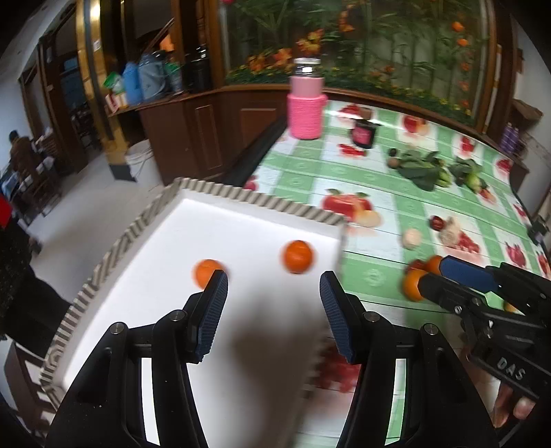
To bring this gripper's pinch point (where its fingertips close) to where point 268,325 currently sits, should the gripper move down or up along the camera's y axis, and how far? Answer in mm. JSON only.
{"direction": "down", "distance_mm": 54}

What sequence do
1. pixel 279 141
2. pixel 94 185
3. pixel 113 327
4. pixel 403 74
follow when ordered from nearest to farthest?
pixel 113 327 → pixel 279 141 → pixel 403 74 → pixel 94 185

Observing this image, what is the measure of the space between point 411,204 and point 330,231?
17.6cm

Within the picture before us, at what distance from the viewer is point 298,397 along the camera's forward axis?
0.129 meters

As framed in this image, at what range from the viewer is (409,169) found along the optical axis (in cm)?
34.7

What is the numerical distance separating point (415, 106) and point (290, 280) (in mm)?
1340

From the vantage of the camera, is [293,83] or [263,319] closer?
[263,319]

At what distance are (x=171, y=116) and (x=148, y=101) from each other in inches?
9.05

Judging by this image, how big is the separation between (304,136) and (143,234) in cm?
37.9

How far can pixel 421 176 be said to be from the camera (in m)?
0.328

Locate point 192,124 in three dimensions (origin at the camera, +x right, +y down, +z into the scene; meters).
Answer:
(-0.528, -0.657, 1.211)

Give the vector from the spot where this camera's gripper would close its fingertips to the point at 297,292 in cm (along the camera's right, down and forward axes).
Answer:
(2.4, 3.0, 6.7)

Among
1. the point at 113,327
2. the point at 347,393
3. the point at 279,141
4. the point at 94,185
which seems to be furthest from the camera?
the point at 94,185

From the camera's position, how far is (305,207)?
0.233 meters

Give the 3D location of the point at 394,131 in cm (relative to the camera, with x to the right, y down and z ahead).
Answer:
(34.0, -26.2, 48.2)

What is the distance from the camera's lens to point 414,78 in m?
0.854

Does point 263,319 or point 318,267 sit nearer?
point 263,319

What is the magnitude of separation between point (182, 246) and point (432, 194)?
422 millimetres

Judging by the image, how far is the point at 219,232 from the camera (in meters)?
0.246

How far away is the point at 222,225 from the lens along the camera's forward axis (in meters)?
0.255

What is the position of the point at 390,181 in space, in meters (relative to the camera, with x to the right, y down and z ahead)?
(0.213, -0.080, 0.339)

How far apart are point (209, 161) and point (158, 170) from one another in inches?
18.81

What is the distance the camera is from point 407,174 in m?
0.346

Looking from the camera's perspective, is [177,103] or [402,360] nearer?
[402,360]

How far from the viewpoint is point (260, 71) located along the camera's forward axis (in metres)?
1.048

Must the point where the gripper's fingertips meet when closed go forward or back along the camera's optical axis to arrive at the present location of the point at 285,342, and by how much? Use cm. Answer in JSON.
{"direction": "forward", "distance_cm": 3.3}

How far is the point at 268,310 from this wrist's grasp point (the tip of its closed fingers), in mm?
69
